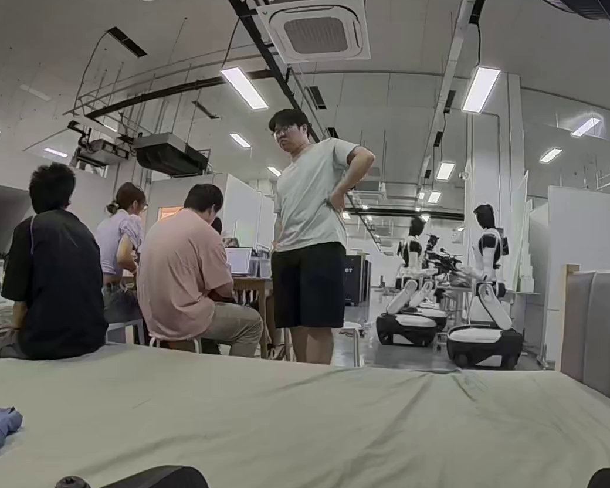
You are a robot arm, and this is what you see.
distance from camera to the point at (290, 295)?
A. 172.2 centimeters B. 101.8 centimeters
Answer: A.
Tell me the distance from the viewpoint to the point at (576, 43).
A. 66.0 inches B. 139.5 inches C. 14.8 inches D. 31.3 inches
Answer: B.
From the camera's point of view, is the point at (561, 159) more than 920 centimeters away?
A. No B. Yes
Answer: A.
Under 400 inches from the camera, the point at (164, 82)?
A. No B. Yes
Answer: B.
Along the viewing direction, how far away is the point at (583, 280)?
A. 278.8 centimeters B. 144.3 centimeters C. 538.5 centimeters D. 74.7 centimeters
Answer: D.
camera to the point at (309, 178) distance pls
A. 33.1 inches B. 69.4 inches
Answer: B.
